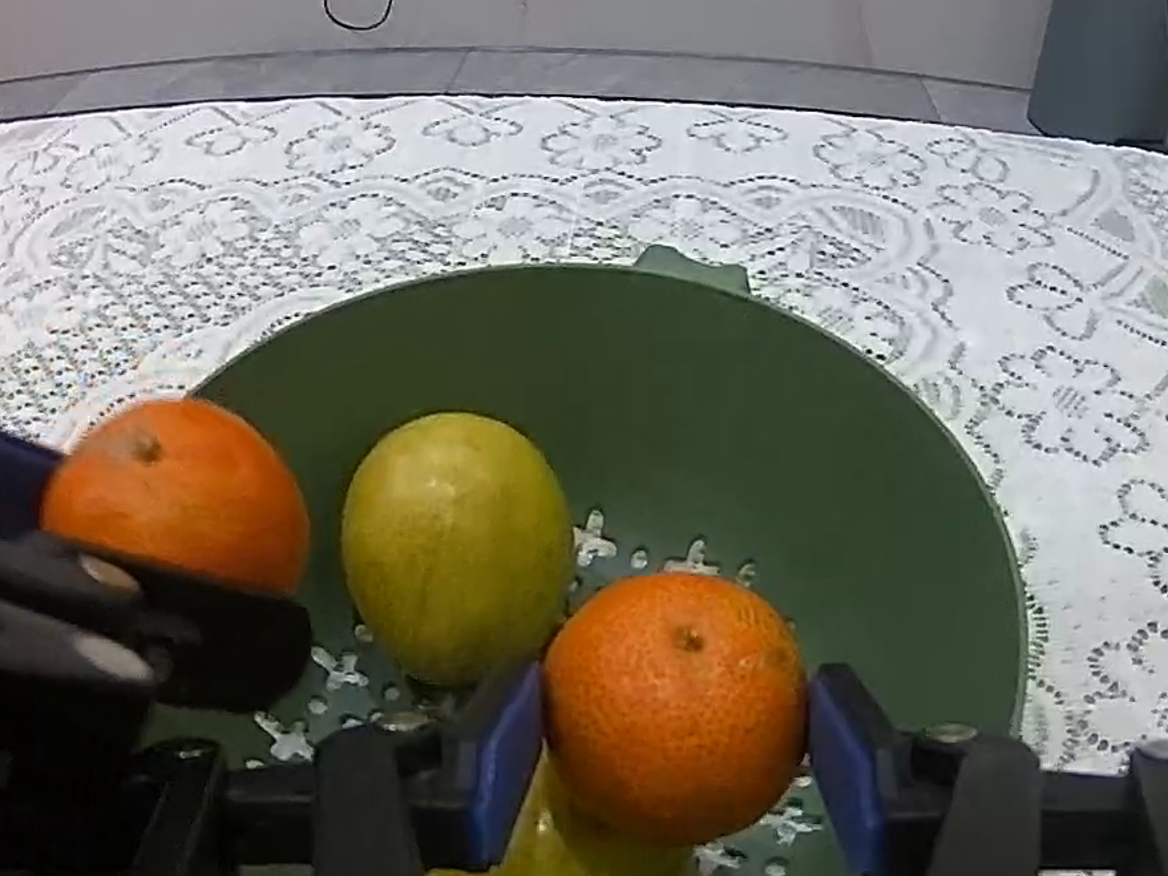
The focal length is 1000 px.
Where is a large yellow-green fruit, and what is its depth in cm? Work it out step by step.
Pixel: (453, 517)
Edges: (349, 590), (566, 499)
Size in the image = sqrt((566 - 349)^2 + (590 - 499)^2) = 235 px
Real size: about 5.8 cm
Depth = focal length * real size / size in the image = 1000 * 5.8 / 235 = 24.7 cm
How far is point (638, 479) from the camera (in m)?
0.276
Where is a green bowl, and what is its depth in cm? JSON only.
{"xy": [704, 427], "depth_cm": 26.5}
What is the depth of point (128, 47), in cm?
157.5
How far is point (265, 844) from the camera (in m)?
0.084
